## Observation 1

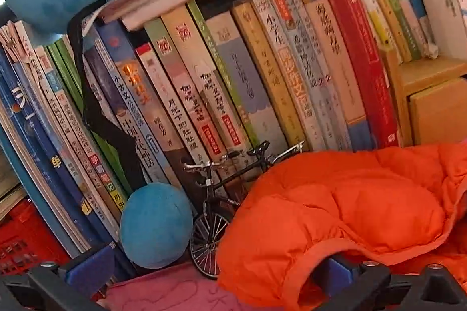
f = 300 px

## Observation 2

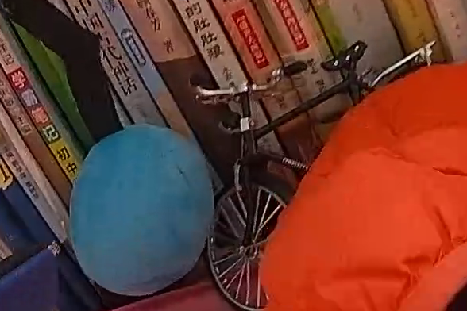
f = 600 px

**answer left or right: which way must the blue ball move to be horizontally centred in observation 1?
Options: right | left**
right

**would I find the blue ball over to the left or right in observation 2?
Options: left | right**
left

